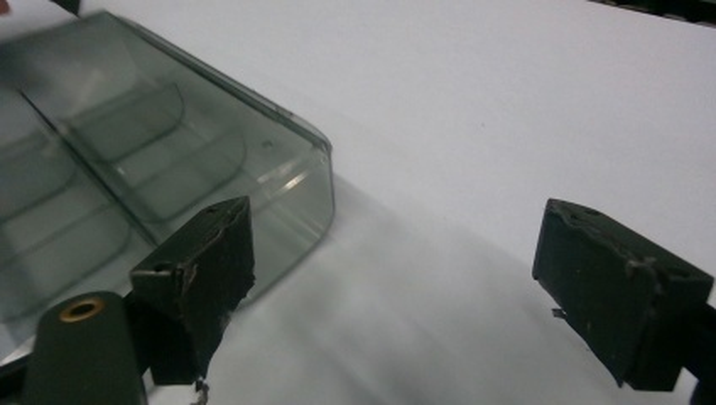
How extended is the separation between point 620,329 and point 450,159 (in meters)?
0.135

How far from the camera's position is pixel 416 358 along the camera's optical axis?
0.425 ft

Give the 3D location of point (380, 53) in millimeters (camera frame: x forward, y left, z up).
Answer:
(268, -17, 109)

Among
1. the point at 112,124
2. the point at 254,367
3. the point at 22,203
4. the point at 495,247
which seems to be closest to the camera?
the point at 254,367

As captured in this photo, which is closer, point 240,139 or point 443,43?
point 240,139

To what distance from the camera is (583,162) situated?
19.1 cm

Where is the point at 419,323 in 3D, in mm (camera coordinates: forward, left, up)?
(138, -23, -46)

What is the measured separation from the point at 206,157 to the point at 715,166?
26.5cm

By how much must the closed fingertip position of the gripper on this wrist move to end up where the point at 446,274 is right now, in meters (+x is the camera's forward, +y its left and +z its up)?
(0.038, -0.028, -0.023)

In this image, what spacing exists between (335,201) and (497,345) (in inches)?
3.61

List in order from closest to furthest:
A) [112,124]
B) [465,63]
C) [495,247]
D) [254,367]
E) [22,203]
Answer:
[254,367] → [495,247] → [22,203] → [112,124] → [465,63]

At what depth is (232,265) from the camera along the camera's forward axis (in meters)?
0.082

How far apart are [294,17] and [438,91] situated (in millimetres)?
156

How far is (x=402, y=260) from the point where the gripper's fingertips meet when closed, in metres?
0.048

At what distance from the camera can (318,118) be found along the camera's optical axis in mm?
219

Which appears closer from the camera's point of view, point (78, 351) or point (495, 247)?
point (78, 351)

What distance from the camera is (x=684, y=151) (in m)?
0.195

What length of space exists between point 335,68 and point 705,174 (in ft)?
0.717

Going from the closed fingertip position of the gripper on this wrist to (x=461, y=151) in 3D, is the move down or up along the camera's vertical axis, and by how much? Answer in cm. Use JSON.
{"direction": "up", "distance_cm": 3.4}

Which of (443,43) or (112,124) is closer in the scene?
(112,124)

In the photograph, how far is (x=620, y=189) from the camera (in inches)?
7.02

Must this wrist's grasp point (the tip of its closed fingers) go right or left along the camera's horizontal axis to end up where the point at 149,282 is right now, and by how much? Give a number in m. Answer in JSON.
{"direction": "left", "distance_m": 0.044}

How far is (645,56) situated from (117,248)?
1.143 feet

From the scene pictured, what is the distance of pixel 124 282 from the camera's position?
15.0 centimetres

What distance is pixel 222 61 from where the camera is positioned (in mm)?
266

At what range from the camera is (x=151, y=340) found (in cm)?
6.6

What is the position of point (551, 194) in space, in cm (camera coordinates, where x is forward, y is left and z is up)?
(17.7, -9.4, 0.3)
